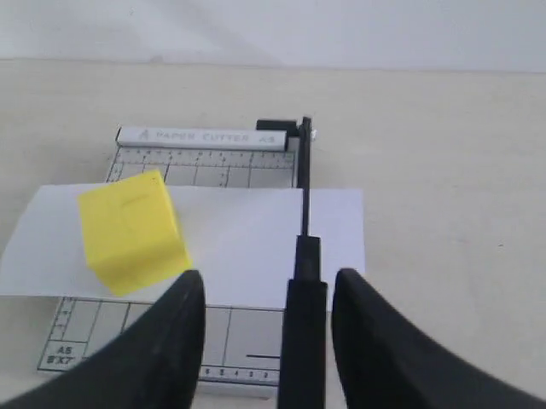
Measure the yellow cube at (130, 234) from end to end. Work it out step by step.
Physical size ≈ 8.2 cm
Edge pixels: (113, 183), (147, 285)
Apparent size = √((147 − 113)² + (285 − 183)²) = 108 px
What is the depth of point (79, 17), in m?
0.492
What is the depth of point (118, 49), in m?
0.527
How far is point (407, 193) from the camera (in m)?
0.406
